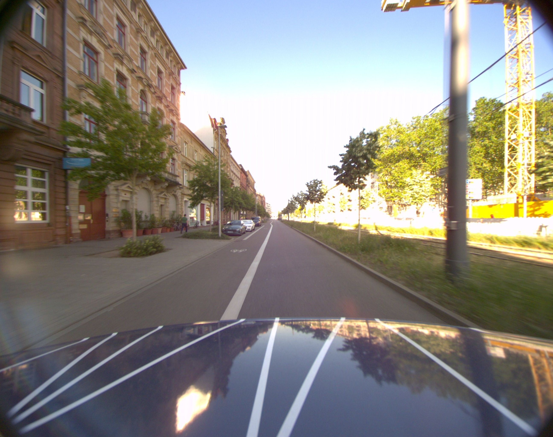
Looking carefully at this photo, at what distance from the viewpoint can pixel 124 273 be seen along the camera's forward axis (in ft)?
19.6

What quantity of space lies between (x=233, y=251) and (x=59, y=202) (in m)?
9.09

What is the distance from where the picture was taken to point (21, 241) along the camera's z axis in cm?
852

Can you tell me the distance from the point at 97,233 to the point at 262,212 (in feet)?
218

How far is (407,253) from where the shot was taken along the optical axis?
7.48 metres

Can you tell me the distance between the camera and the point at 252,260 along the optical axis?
7.89 metres

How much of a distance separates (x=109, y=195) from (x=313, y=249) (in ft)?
44.7

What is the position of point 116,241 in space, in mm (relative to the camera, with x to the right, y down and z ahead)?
(-10299, 1333, 12404)

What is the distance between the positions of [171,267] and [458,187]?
8133mm

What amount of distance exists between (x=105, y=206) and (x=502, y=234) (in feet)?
83.8

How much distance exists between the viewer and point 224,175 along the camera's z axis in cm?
1707

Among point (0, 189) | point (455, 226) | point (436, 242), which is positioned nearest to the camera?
point (455, 226)

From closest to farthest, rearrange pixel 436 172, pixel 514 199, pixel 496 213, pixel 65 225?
pixel 65 225 < pixel 496 213 < pixel 514 199 < pixel 436 172

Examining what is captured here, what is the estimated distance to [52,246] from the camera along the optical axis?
9534mm

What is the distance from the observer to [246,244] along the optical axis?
12.8 m

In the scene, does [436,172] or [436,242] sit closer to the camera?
[436,242]

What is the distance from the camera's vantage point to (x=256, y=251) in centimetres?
1017

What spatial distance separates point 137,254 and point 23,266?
3.00 metres

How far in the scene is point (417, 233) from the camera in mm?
16379

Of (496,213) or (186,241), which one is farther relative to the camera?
(496,213)

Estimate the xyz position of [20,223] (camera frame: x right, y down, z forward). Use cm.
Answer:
(-1133, 11, 855)

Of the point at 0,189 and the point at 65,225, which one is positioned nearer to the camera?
the point at 0,189

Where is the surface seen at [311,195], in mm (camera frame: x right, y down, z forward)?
(3110, -2324, 17980)
